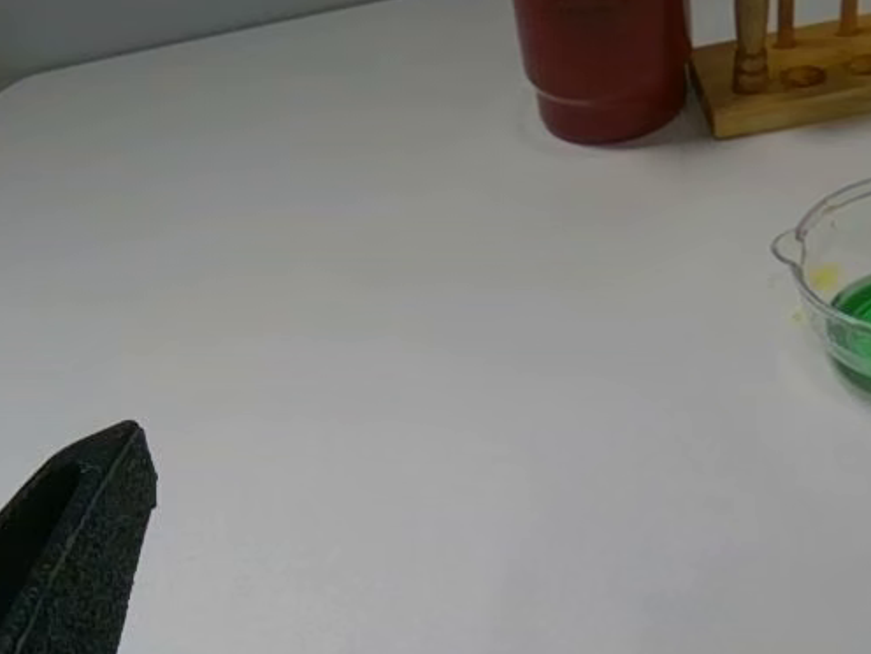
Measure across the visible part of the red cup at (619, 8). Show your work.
Physical size ≈ 7.4 cm
Endpoints: (513, 8), (687, 8)
Size in pixels = 687 − 513 = 174 px
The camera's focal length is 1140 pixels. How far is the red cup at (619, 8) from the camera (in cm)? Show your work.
Distance from the camera = focal length × physical size / size in pixels = 1140 × 7.4 / 174 = 48.5 cm
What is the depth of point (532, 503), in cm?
37.6
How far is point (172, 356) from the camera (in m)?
0.464
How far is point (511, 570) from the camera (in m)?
0.359
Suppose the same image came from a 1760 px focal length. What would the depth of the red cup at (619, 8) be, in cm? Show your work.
Distance from the camera = focal length × physical size / size in pixels = 1760 × 7.4 / 174 = 74.9 cm
